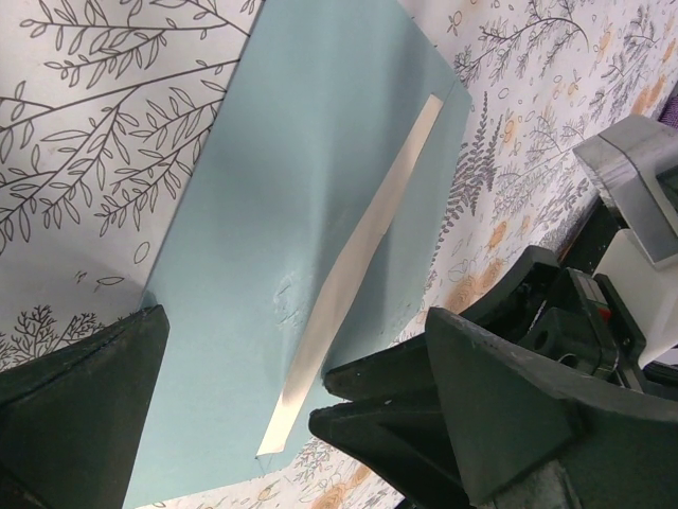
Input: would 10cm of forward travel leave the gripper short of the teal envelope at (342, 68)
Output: no
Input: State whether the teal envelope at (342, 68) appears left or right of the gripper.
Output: right
